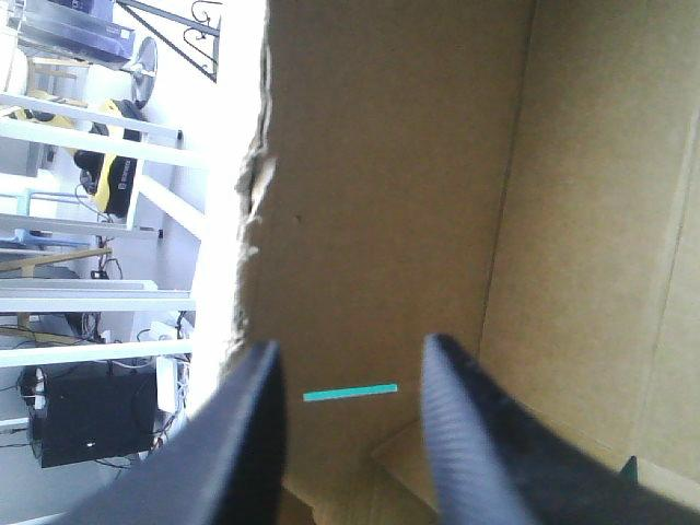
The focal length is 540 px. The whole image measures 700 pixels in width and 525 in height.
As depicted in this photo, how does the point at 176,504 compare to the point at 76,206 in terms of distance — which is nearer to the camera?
the point at 176,504

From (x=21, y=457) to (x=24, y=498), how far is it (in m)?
0.196

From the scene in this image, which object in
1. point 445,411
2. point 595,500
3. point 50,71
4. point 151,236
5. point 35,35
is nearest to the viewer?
point 595,500

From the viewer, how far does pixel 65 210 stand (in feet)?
16.547

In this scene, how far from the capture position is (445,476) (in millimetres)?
99

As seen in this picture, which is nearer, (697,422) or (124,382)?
(697,422)

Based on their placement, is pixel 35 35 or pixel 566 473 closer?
pixel 566 473

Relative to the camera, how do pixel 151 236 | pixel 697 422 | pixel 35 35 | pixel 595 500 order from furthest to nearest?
pixel 151 236 → pixel 35 35 → pixel 697 422 → pixel 595 500

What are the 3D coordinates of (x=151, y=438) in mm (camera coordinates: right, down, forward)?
(-981, 1023, 2755)

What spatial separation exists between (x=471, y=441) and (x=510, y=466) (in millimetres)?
12

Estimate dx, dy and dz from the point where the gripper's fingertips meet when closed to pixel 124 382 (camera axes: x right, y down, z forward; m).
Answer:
(-1.089, 0.689, 2.555)

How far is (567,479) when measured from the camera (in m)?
0.066

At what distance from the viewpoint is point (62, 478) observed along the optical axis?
278.4 centimetres

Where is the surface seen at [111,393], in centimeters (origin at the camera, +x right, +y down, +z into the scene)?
(-113.0, 75.9, 262.6)

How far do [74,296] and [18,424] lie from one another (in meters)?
0.716

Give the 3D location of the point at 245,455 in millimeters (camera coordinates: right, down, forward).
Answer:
(-16, 34, 84)

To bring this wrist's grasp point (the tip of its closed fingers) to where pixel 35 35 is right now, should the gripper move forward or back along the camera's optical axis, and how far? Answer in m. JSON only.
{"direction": "forward", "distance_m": 2.247}

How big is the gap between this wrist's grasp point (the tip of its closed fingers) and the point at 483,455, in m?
0.049

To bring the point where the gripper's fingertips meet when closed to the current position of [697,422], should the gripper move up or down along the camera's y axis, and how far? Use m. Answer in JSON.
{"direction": "down", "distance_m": 0.053}

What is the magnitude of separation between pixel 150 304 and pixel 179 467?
2842 millimetres

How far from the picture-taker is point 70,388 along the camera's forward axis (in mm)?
2498

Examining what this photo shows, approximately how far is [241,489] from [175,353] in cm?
285.9

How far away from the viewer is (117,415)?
8.687 feet

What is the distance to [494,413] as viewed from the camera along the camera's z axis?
0.275 ft

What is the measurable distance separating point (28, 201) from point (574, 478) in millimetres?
5664

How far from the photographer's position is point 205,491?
0.066 meters

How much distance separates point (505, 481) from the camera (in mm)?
66
